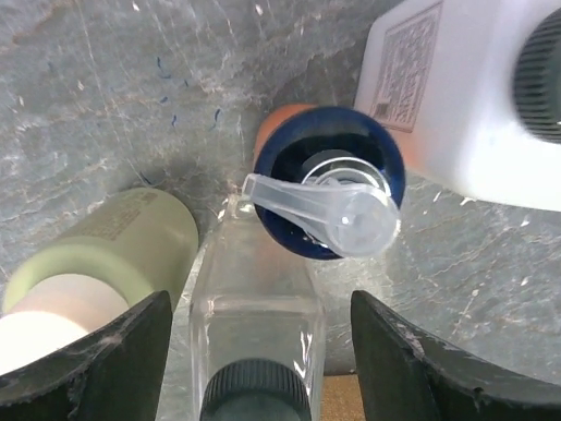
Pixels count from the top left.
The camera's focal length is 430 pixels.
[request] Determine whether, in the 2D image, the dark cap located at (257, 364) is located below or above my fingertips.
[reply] In the 2D image, the dark cap located at (257, 364) is below the fingertips.
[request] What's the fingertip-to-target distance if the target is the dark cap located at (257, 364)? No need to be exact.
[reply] I estimate 3 cm.
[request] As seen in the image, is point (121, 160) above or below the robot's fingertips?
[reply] In the image, point (121, 160) is above the robot's fingertips.
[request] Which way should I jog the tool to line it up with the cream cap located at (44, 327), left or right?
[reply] Easy: left.
